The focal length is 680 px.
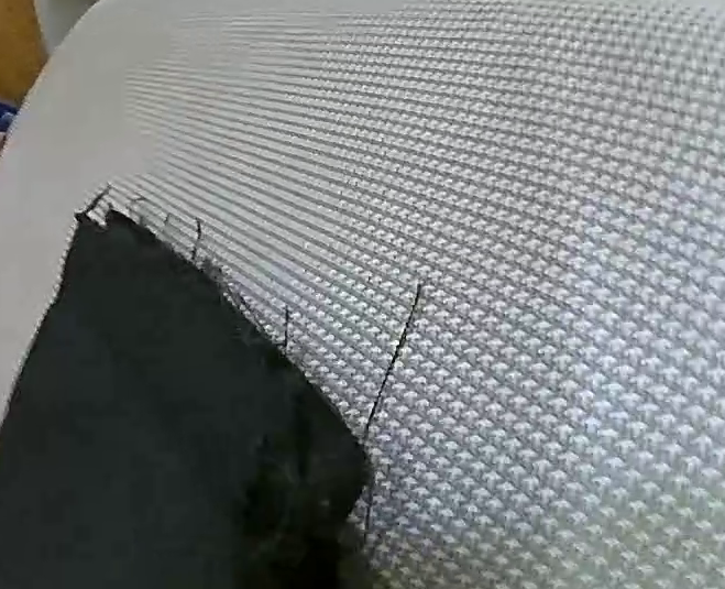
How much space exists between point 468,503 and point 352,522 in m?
0.023

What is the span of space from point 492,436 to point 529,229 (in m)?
0.037

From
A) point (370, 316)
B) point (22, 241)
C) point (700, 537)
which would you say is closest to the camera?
point (700, 537)

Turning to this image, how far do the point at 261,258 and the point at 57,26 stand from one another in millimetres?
472

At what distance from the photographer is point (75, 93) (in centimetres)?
36.0

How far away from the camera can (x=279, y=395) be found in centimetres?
13.9

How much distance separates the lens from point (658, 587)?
0.266 ft

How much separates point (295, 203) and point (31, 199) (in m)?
0.231

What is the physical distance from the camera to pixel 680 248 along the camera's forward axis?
0.099 m

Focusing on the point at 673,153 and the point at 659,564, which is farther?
the point at 673,153

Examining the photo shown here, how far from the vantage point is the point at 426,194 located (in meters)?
0.140

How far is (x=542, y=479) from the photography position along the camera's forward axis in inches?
3.91

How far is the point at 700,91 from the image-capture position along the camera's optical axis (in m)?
0.107

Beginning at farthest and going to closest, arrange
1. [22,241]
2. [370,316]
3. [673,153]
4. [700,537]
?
[22,241]
[370,316]
[673,153]
[700,537]

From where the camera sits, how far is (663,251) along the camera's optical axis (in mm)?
101

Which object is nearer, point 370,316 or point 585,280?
point 585,280

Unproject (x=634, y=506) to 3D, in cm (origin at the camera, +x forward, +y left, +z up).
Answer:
(8.9, -4.0, -2.9)

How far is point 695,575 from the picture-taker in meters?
0.079

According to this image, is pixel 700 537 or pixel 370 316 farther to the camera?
pixel 370 316

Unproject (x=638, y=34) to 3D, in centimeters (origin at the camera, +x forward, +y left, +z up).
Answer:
(12.0, -5.5, 5.2)

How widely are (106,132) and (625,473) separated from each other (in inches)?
10.59

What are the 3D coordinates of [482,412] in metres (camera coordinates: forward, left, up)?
(0.111, -0.020, -0.019)

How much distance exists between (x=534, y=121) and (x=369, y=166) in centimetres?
4.2
